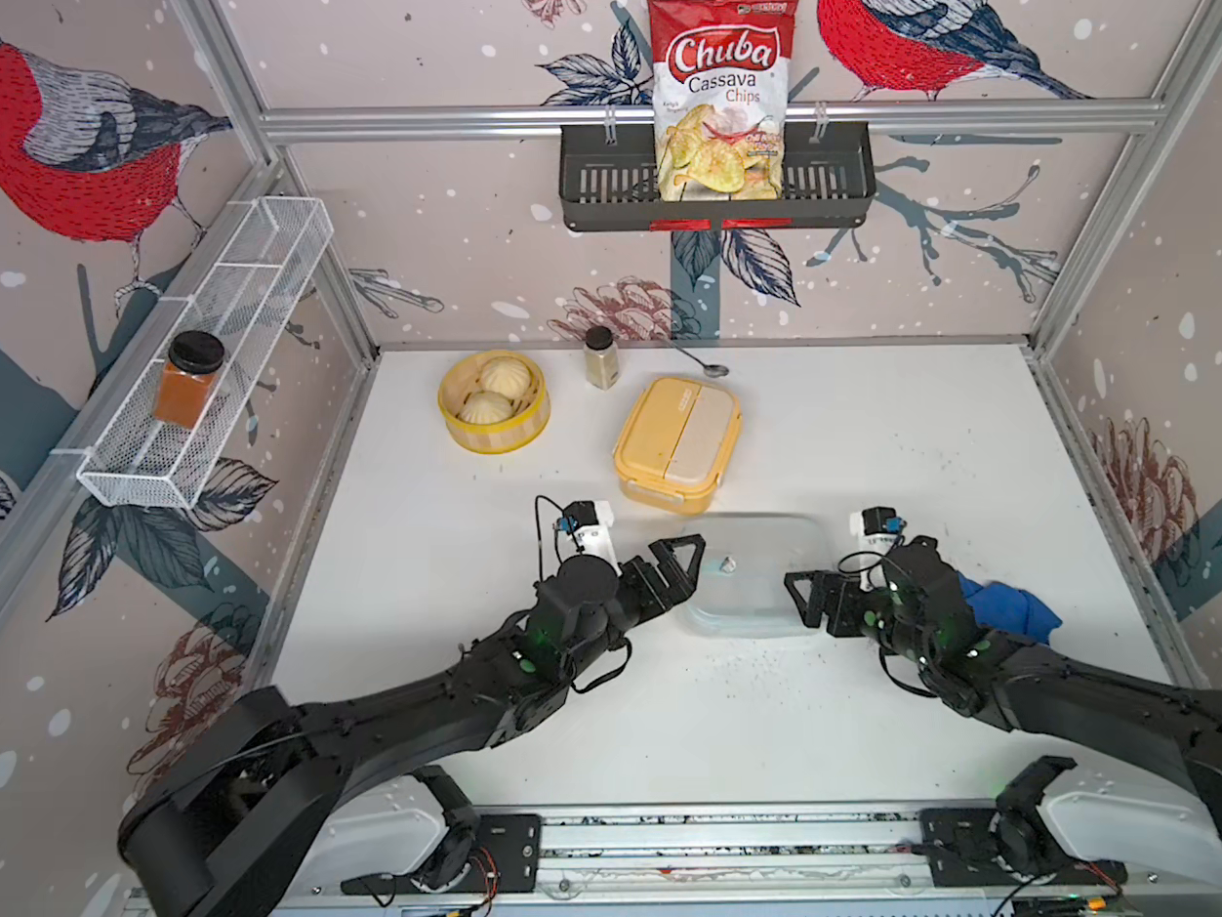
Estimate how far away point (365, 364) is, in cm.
128.0
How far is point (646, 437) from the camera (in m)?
1.006
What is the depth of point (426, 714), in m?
0.530
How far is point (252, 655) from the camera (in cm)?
94.4
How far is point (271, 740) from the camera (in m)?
0.445
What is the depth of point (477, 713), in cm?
56.5
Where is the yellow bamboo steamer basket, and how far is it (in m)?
(490, 401), 1.080 m
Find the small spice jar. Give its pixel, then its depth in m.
(600, 351), 1.110 m
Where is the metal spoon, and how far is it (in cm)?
(713, 369), 118.2 cm
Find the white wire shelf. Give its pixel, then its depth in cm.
(205, 346), 68.0 cm
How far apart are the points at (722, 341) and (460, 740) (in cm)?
85.6
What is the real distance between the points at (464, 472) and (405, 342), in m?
0.333
